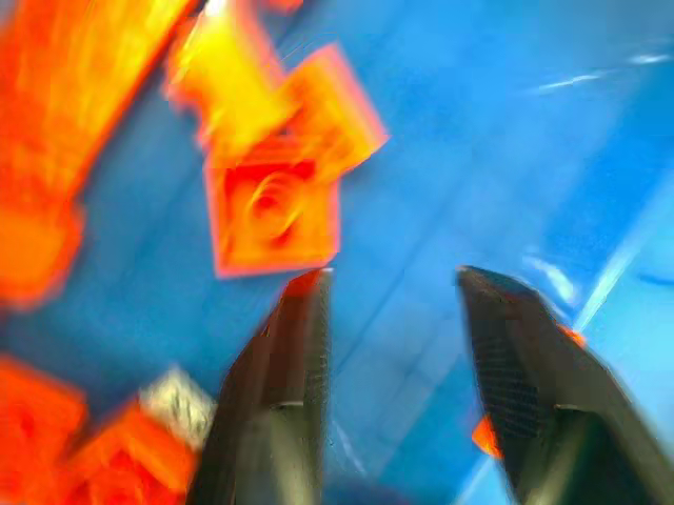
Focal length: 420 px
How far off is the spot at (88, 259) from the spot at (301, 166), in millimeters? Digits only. 63
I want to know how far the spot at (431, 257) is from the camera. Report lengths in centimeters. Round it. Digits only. 15
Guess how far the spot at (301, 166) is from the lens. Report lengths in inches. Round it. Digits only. 5
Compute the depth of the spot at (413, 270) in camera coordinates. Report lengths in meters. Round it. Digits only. 0.15
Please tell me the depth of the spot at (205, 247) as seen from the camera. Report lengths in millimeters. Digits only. 119
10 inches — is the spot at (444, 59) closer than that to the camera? yes
